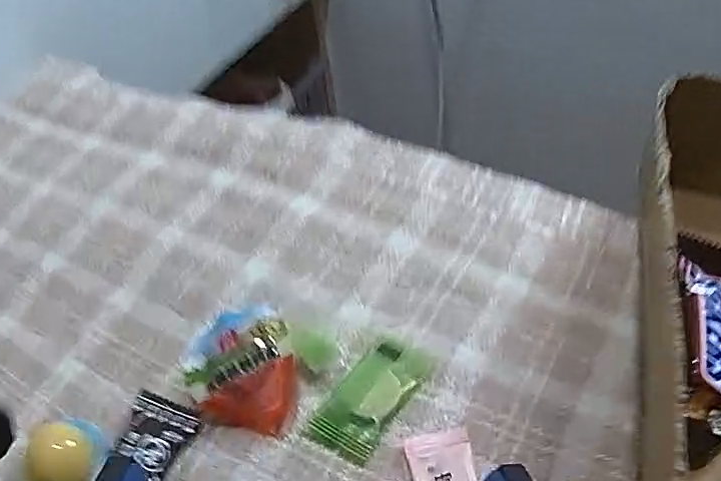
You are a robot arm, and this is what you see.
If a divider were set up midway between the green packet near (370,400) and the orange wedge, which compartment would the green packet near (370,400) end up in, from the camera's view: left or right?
right
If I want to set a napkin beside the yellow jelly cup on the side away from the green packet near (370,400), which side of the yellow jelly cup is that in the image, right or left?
left
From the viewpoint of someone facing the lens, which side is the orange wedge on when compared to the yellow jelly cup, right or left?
left
